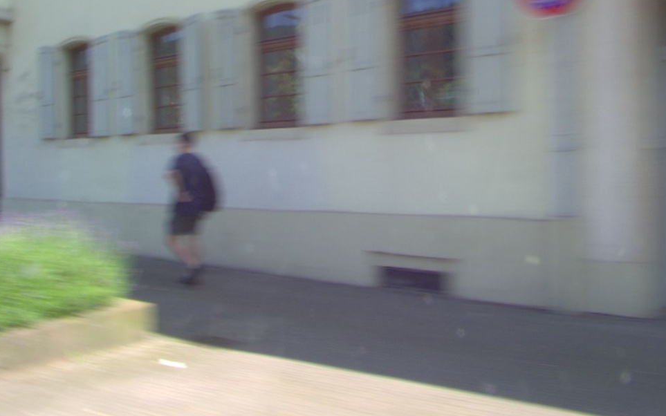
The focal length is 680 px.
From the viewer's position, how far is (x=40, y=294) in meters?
5.12

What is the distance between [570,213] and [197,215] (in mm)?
4058

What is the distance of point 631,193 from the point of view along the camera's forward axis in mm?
5646

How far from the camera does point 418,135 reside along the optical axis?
6.92 m

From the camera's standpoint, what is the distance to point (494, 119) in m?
6.37

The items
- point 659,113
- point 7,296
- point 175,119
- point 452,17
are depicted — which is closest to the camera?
point 7,296

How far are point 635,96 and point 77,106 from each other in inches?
351

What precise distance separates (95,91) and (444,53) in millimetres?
5515

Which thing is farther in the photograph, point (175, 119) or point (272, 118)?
point (175, 119)

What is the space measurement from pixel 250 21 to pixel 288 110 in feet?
4.00

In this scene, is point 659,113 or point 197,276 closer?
point 659,113

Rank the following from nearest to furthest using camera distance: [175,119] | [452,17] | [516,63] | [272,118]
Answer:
1. [516,63]
2. [452,17]
3. [272,118]
4. [175,119]

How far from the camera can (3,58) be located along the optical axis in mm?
12207

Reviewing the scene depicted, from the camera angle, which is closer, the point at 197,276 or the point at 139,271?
the point at 197,276

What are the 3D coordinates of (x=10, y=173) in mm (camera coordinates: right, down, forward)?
(-5731, -611, 12457)

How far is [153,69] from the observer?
9.99 m

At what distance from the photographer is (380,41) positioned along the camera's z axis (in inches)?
281

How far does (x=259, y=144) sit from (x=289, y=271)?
5.15ft

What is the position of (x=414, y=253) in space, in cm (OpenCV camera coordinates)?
(86, 45, 704)

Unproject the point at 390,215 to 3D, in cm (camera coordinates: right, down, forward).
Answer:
(62, 8, 724)

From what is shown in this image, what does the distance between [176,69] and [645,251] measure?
263 inches

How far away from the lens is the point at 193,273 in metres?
7.96

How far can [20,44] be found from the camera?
12.0 meters
